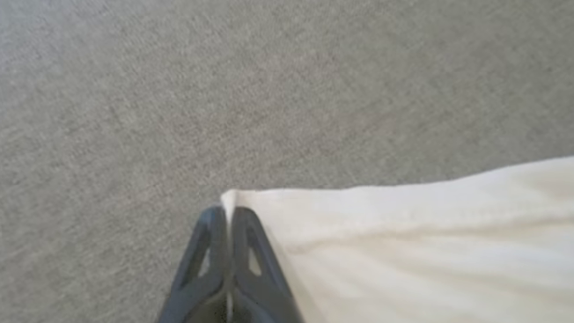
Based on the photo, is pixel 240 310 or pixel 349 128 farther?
pixel 349 128

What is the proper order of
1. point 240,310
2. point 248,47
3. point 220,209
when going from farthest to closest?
point 248,47 → point 220,209 → point 240,310

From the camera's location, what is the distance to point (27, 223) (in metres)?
0.097

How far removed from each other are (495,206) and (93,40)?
120 mm

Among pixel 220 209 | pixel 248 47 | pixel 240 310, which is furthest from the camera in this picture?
pixel 248 47

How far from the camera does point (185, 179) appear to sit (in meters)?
0.108

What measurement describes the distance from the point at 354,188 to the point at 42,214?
7.8 centimetres

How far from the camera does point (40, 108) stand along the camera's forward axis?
111mm

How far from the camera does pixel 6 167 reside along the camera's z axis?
10.3 cm

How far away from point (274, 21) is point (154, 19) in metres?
0.036

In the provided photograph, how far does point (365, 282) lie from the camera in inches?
4.19

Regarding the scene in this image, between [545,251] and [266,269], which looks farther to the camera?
[545,251]

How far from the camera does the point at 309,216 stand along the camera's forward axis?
0.357ft

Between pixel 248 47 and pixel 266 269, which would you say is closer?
pixel 266 269

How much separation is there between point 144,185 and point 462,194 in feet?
0.267

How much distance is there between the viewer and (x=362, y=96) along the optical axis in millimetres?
124

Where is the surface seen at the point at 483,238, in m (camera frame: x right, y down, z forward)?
(0.049, 0.020, 0.115)

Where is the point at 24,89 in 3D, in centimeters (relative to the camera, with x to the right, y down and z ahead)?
(-7.4, -2.1, 11.3)

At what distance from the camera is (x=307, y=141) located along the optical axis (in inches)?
4.60

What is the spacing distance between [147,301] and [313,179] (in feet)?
0.166

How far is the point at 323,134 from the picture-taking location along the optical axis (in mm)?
118

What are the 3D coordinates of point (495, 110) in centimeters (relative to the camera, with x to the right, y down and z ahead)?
(5.6, -1.4, 12.6)
